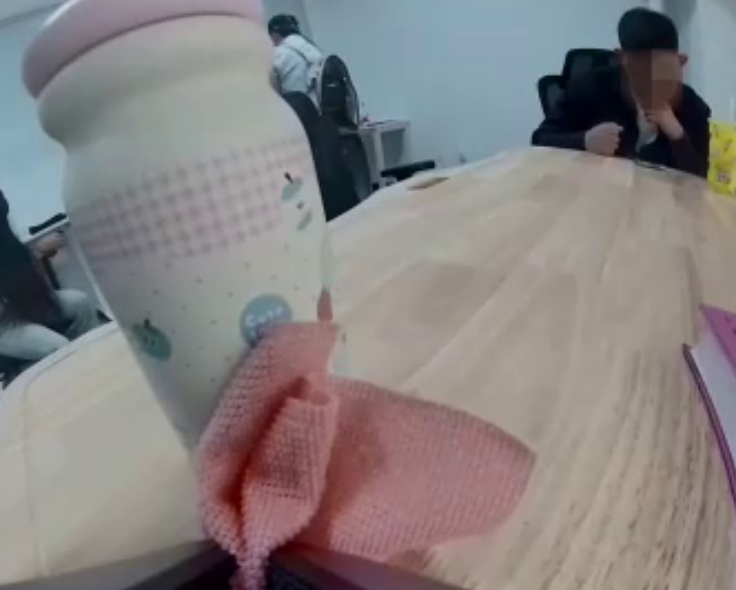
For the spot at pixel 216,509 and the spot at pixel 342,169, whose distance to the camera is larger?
The spot at pixel 342,169
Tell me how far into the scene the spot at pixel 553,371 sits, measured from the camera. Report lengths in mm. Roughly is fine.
About 180 mm
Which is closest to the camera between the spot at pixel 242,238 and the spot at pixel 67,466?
The spot at pixel 242,238
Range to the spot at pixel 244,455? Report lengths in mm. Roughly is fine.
About 91 mm
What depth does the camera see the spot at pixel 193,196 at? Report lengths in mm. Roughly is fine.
About 70 mm
